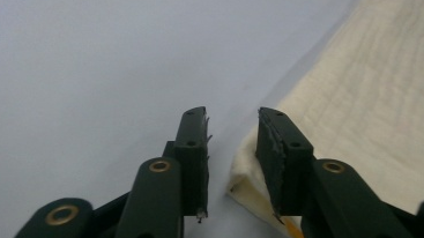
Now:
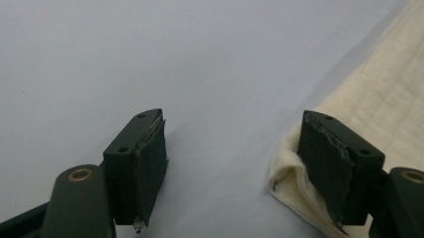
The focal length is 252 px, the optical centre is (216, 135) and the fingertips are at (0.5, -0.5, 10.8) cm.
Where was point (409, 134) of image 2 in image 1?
[350, 132]
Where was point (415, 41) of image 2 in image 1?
[354, 47]
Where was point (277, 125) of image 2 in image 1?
[238, 129]
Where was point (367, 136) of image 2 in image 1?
[317, 135]
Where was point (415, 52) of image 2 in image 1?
[354, 57]
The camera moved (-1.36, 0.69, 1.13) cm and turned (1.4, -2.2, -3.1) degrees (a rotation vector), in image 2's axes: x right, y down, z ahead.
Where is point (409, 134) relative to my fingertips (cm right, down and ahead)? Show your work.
In image 1: (350, 132)
Lens distortion: small
Without the rotation = (350, 132) rotated by (-1.4, 2.2, 3.1) degrees = (363, 146)
Disparity in x = 363 - 409 = -46 px
Pixels from centre = 363 - 216 = 147 px
Depth = (focal length * move right - pixels from centre * move ahead) / disparity = (252 * (-1.36) - 147 * 1.13) / (-46) = (-342.72 - 166.11) / (-46) = -508.83 / (-46) = 11.1 cm
Right of the camera = (x - centre x) * depth / focal length = (409 - 216) * 11.1 / 252 = 8.5 cm
Down from the camera = (y - centre y) * depth / focal length = (134 - 135) * 11.1 / 252 = 0.0 cm
Offset = (right, down, depth) - fingertips = (8.5, 0.0, 11.1) - (0.5, -0.5, 10.8) = (8.0, 0.5, 0.3) cm
Is that point where the fingertips would close? no
